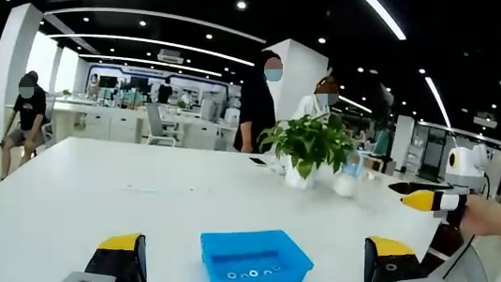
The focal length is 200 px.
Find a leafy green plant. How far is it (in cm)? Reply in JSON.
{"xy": [314, 141], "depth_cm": 71.4}
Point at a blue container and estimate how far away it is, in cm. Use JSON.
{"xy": [253, 263], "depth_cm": 32.4}
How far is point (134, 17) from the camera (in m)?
2.847
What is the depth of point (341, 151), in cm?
73.7
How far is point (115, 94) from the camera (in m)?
4.198
